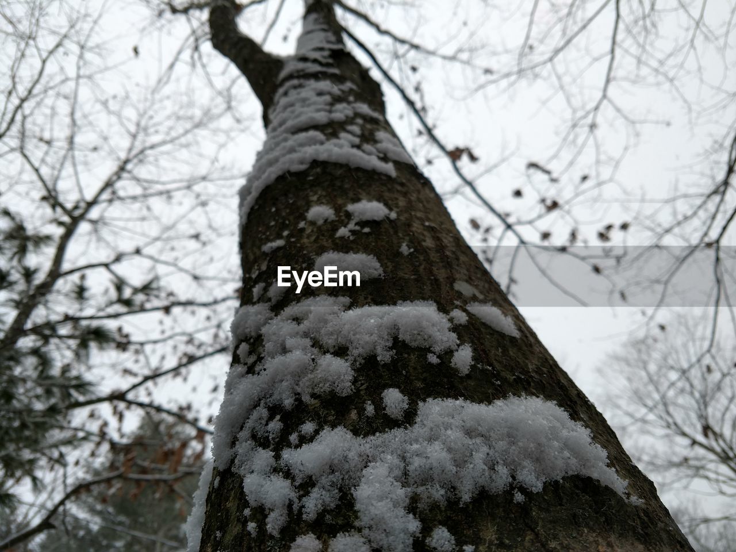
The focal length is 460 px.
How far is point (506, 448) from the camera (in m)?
0.231
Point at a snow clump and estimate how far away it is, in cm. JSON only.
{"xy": [494, 318], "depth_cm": 31.7}
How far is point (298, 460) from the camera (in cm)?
24.2
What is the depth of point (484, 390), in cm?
26.0
